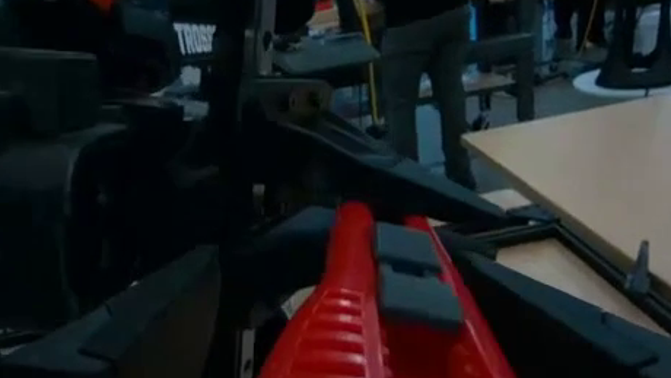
The distance between the lens and the surface at 70,148 is 10.9 centimeters.
The segment joining the surface at 594,83 and the surface at 70,148 has a length of 204.9 centimeters.
The vector from the surface at 476,297 to the surface at 378,273 has a length of 2.2 centimeters.
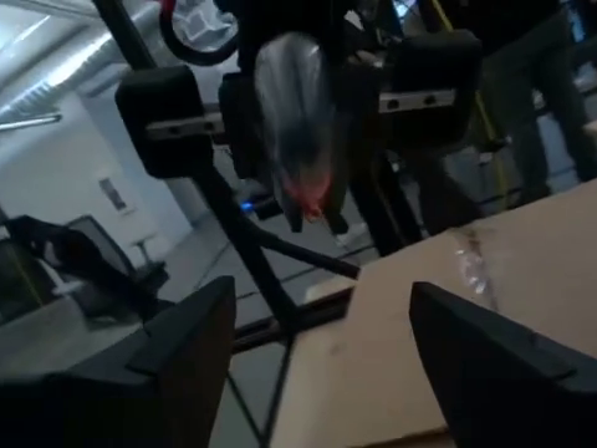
The distance between the lens and the surface at 366,85 is 21.2 centimeters.
The segment joining the surface at 559,364 and the surface at 448,319 has a length of 2.4 centimeters.
The vector from the surface at 366,85 to the surface at 315,317 has a length of 66.5 centimeters.
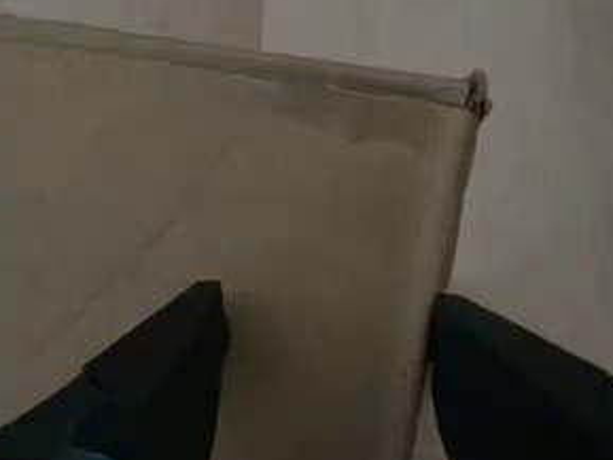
The distance between the lens and the surface at 47,268 is 11.6 centimeters.
The segment joining the surface at 561,157 and the surface at 136,382 has a length of 23.7 centimeters.
The vector from the surface at 533,39 to the surface at 9,306 has a length of 24.3 centimeters.
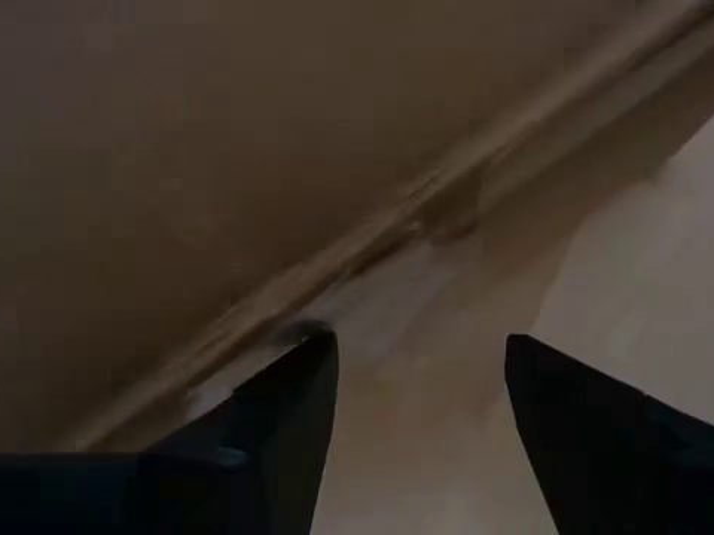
The distance between the lens and the surface at 442,400 is 21.3 centimeters.
The segment joining the surface at 673,434 and the surface at 313,391 has a length of 5.4 centimeters.
The vector from the surface at 488,458 to the surface at 568,372 has a length of 14.3 centimeters.
